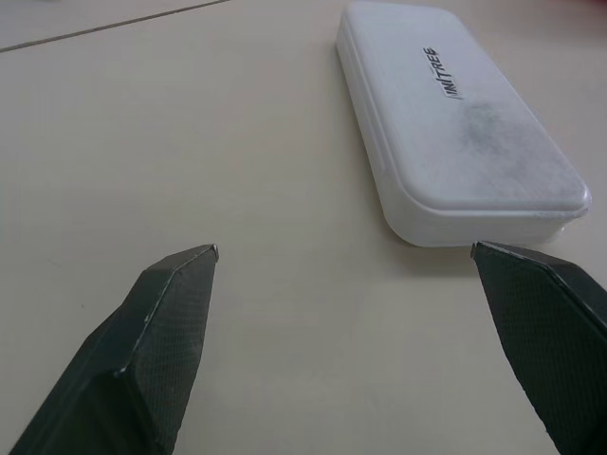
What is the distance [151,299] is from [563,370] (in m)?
0.074

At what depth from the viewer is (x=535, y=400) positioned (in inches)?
2.85

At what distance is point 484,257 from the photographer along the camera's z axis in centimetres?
9.5

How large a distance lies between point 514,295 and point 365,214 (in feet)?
0.310

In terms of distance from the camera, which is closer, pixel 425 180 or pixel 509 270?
pixel 509 270

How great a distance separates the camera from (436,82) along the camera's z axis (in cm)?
18.1

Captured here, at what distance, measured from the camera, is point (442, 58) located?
7.77 inches

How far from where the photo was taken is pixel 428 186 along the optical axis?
13.9 cm

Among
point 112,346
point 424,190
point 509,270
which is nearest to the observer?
point 112,346

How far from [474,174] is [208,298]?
110 mm

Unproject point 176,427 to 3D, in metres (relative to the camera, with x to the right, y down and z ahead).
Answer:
(-0.023, 0.036, 0.068)

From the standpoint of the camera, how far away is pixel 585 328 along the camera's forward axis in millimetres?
61

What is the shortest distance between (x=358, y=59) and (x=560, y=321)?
0.167m

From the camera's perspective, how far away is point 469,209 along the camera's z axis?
13.7 cm

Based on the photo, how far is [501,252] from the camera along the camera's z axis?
8.7 cm

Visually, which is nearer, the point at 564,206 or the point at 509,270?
the point at 509,270

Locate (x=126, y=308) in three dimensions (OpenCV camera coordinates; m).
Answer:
(-0.031, 0.014, 0.064)

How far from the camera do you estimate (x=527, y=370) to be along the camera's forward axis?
7.5 cm

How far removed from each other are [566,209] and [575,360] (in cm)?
10.1

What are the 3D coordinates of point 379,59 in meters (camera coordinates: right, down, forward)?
(0.039, -0.087, 0.190)

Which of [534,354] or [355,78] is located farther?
[355,78]

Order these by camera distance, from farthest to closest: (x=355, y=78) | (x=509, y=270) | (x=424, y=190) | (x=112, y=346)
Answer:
(x=355, y=78)
(x=424, y=190)
(x=509, y=270)
(x=112, y=346)
